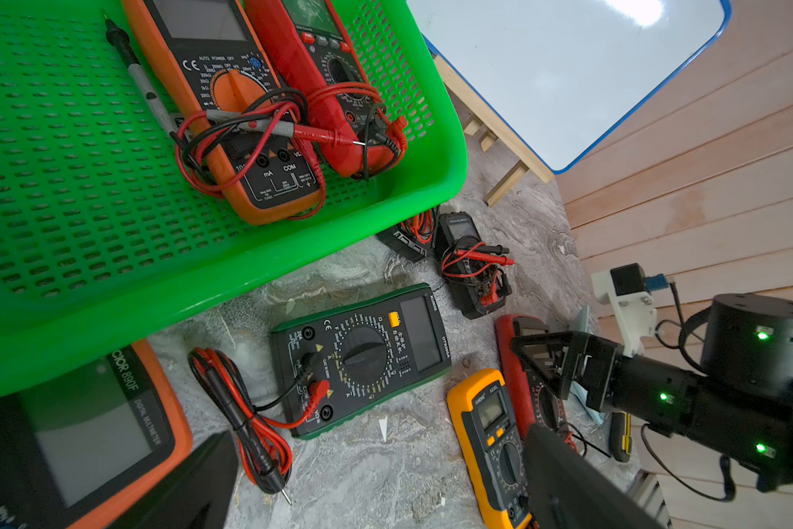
If a tool sits on the left side of the red multimeter at pixel (294, 18) in the camera's view and pushes it sideways, will the red multimeter at pixel (294, 18) move away from the gripper?
No

Camera's-eye view: which sideways move, right or left, would carry the gripper clear of the orange multimeter at pixel (190, 26)?
Right

If the gripper moved sideways into the red multimeter at pixel (294, 18), which side of the gripper, right or left, would lead into the contact, as the camera sees it?
Left

